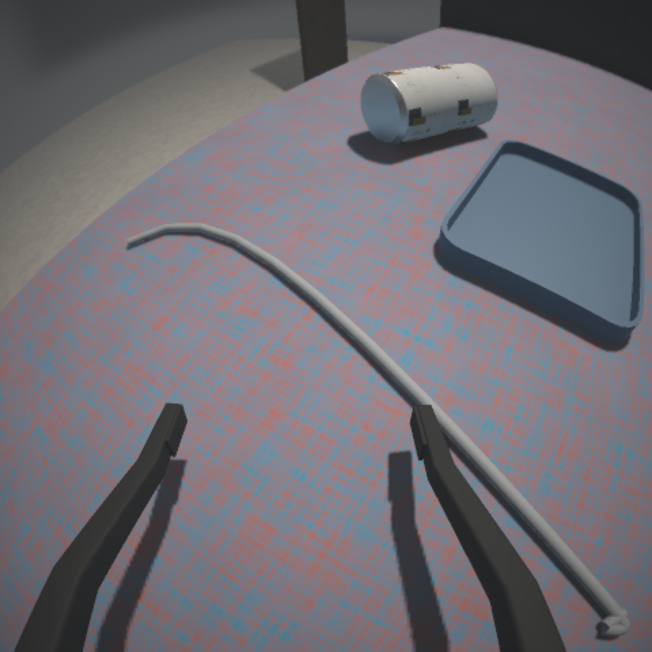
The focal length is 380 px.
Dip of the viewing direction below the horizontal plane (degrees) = 54°
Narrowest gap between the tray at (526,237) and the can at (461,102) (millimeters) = 37 millimeters
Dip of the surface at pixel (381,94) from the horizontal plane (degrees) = 90°
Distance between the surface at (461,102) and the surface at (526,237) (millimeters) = 145 millimeters
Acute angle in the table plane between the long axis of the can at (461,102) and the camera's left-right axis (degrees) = 29°
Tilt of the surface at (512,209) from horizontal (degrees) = 0°
